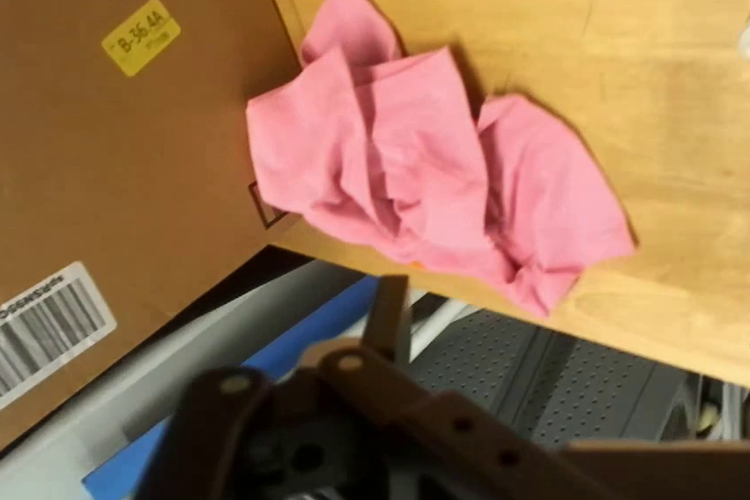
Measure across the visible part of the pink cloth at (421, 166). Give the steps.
Actual size ≈ 23.0 cm
Opposite edges: (294, 80), (579, 275)
Apparent size = √((579 - 294)² + (275 - 80)²) = 345 px
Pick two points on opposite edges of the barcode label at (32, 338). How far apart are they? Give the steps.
Actual size ≈ 4.8 cm
Opposite edges: (8, 301), (53, 371)
Apparent size = √((53 - 8)² + (371 - 301)²) = 83 px
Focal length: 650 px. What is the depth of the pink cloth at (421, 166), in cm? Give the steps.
Distance from the camera = focal length · actual size / apparent size = 650 · 23.0 / 345 = 43.3 cm
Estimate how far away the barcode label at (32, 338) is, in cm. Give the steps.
Distance from the camera = focal length · actual size / apparent size = 650 · 4.8 / 83 = 37.6 cm
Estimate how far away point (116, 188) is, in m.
0.387
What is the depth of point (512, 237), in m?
0.450
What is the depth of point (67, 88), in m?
0.360
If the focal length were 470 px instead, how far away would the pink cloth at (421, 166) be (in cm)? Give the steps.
Distance from the camera = focal length · actual size / apparent size = 470 · 23.0 / 345 = 31.3 cm
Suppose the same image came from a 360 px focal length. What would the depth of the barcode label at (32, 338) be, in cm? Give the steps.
Distance from the camera = focal length · actual size / apparent size = 360 · 4.8 / 83 = 20.8 cm
